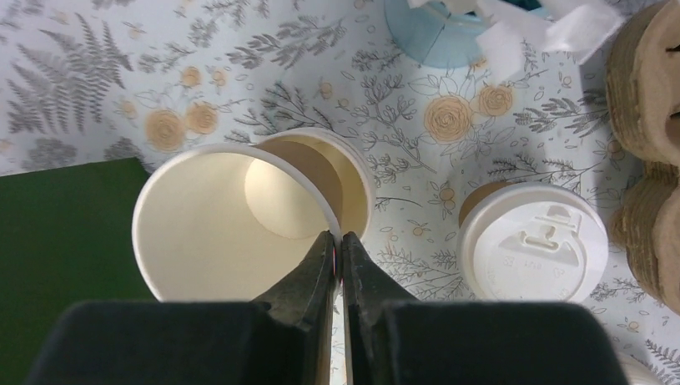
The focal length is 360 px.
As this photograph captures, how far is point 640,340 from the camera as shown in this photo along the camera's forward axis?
12.70 inches

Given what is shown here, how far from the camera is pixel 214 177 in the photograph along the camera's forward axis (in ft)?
0.586

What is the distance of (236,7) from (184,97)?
0.093m

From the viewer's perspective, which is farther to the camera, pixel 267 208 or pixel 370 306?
pixel 267 208

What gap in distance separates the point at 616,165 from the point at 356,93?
224mm

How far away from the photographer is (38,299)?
210 mm

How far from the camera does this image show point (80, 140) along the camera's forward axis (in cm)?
35.9

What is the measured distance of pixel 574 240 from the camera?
21.5cm

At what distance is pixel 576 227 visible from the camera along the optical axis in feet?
0.690

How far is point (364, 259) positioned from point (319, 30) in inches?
9.99

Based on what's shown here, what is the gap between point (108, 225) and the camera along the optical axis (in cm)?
28.0

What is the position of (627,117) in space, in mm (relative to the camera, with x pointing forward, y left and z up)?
(233, -187, 49)

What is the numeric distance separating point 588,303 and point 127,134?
461mm

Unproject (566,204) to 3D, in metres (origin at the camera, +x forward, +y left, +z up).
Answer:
(0.208, -0.132, -0.007)

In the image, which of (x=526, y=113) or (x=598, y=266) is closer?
(x=598, y=266)

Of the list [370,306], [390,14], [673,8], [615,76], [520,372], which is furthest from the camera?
[390,14]

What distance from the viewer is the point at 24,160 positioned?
1.221ft

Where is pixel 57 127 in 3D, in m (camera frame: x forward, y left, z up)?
(0.359, 0.284, 0.065)

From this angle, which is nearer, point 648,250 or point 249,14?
point 648,250

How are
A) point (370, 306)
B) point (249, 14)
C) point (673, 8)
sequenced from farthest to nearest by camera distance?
1. point (249, 14)
2. point (673, 8)
3. point (370, 306)

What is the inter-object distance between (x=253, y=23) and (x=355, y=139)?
134mm

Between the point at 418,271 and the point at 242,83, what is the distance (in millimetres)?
237

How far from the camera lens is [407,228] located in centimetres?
33.1
